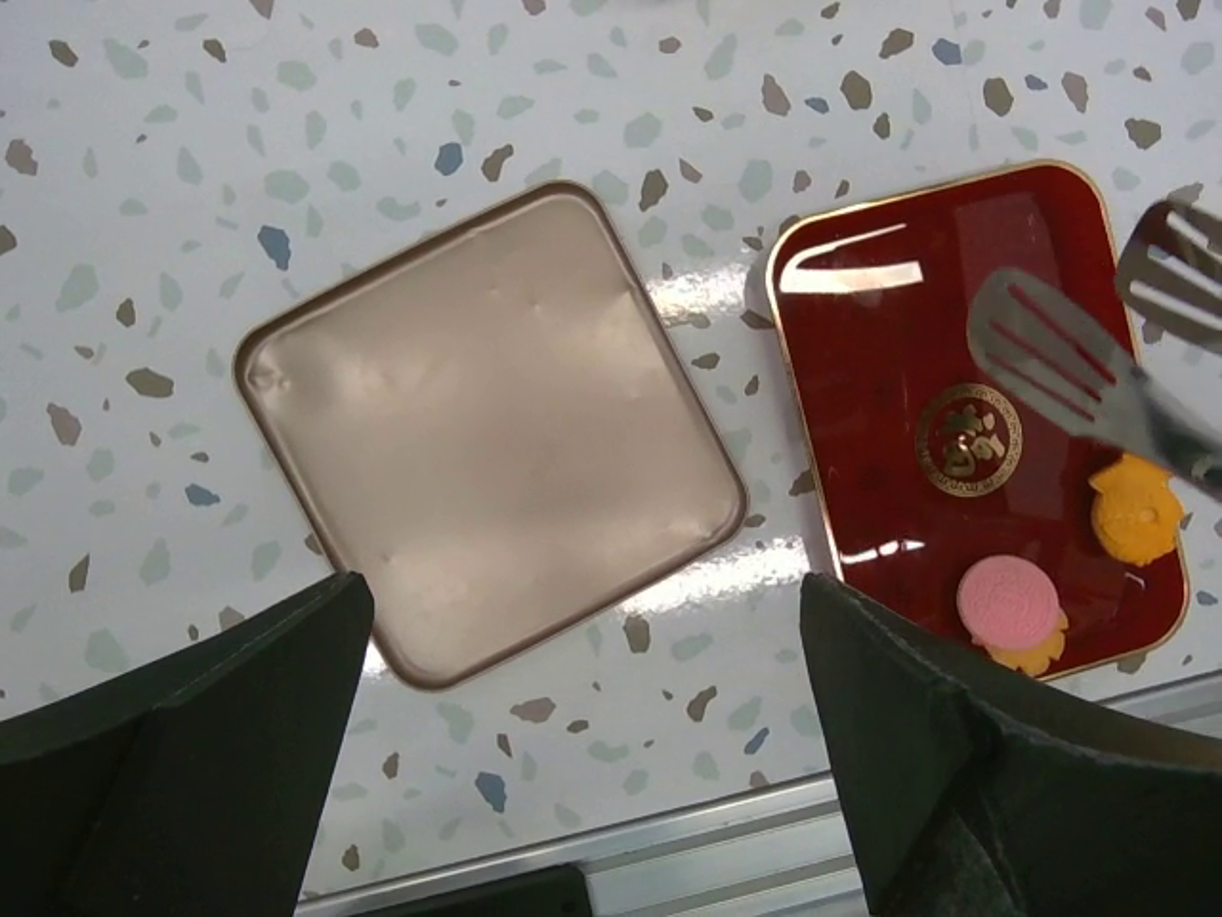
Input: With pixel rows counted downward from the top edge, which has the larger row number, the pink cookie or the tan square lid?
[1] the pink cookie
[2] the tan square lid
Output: 1
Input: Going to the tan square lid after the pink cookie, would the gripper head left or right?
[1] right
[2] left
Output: 2
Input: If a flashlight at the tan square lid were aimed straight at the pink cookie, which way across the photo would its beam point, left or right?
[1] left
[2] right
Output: 2
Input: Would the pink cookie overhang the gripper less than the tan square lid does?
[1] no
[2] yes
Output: 2
